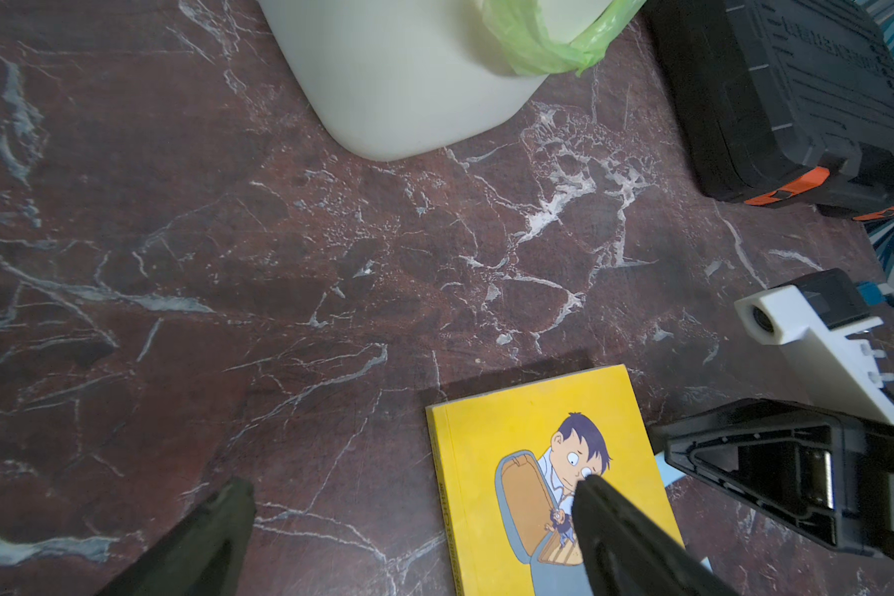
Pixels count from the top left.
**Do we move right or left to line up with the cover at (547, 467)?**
Right.

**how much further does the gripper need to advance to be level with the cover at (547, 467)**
0.076 meters.

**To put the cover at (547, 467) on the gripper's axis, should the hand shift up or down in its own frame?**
Down.

